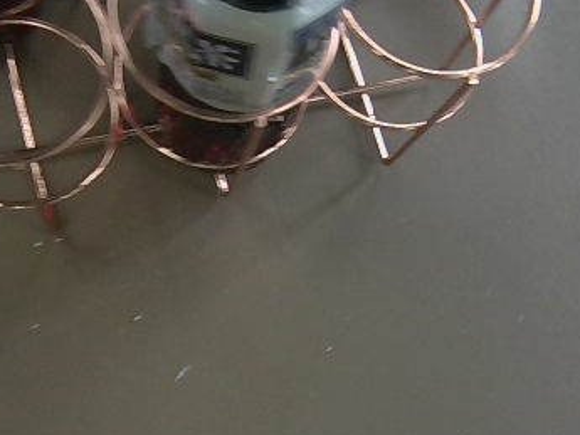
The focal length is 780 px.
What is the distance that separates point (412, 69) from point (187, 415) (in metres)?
0.218

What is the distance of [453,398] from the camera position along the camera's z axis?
1.313ft

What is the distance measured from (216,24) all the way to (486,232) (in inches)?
9.32

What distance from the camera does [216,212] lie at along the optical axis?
39.8cm

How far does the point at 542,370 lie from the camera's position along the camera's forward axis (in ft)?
1.356

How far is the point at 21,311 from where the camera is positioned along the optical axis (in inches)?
14.47

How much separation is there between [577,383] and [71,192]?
27.9cm

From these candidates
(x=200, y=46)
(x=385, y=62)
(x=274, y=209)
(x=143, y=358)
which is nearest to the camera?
(x=200, y=46)

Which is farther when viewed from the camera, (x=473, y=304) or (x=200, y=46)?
(x=473, y=304)

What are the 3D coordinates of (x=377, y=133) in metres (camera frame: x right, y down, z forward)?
(0.046, -0.045, 0.424)

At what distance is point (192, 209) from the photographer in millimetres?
396

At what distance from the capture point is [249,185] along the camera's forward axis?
404 millimetres

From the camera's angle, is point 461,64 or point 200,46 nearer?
point 200,46

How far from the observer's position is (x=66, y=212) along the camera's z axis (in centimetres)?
38.2

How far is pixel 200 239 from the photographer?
0.393 metres

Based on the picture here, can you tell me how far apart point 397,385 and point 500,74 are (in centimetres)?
18.4

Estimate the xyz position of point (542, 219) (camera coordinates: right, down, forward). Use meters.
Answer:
(0.136, 0.001, 0.434)

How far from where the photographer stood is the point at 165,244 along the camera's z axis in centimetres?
38.9

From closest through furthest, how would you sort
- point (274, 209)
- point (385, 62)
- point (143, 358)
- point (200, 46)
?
point (200, 46) < point (143, 358) < point (274, 209) < point (385, 62)

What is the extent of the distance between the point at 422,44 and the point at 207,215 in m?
0.156

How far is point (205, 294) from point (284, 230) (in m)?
0.053

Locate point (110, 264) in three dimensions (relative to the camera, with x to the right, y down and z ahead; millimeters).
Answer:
(-89, 23, 381)

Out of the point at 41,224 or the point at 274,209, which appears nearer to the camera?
the point at 41,224
